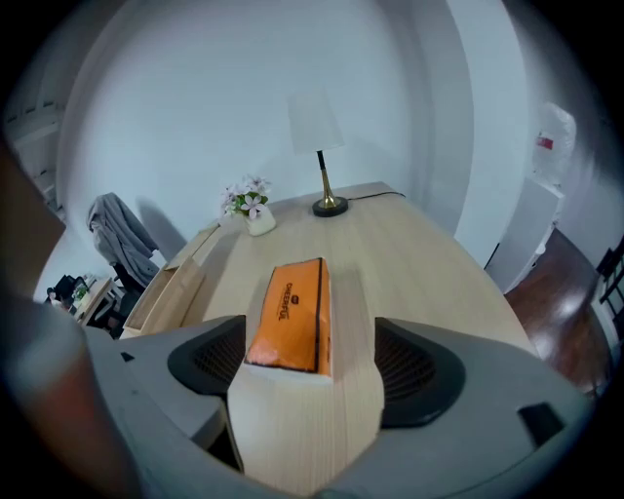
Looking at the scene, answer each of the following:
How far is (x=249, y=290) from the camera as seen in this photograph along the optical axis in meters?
0.302

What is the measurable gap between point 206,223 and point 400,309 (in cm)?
106.9

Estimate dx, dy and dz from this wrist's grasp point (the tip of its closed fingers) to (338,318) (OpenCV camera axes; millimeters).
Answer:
(55, 55, 107)

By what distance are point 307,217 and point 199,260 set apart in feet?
1.383

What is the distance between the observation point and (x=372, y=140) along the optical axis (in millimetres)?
554

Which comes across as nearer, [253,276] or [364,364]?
[364,364]

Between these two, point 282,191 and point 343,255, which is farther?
point 282,191

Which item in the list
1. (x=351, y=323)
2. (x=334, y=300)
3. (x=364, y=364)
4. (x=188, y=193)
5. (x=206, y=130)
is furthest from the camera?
(x=188, y=193)

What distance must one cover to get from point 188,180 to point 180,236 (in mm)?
465

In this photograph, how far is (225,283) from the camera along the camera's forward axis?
33.9cm

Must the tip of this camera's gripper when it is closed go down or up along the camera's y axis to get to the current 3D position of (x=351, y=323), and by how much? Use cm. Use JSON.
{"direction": "down", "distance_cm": 5.9}

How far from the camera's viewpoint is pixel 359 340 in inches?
7.08

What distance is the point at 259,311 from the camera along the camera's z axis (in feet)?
0.840

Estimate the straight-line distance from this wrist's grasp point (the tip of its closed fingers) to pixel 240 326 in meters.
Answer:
0.045

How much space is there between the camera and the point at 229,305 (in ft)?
0.921

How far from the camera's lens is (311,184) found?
69.6cm

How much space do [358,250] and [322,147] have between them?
0.972 feet

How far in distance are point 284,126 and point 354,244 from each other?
0.611 metres

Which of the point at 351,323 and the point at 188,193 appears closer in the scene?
the point at 351,323

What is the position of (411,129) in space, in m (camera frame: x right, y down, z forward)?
(0.490, -0.563, 0.491)

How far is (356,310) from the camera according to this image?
0.706ft

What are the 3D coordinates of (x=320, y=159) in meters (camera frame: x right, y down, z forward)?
(0.039, -0.278, 0.417)

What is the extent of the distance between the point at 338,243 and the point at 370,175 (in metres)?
0.510

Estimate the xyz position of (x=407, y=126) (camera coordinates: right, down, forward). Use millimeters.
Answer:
(462, -571, 488)

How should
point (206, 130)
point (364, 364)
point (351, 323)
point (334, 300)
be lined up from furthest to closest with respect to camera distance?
1. point (206, 130)
2. point (334, 300)
3. point (351, 323)
4. point (364, 364)

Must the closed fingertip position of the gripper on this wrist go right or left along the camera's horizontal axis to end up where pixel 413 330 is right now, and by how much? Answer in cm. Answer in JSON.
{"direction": "right", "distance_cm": 5.6}

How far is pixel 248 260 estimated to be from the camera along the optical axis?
39.0 cm
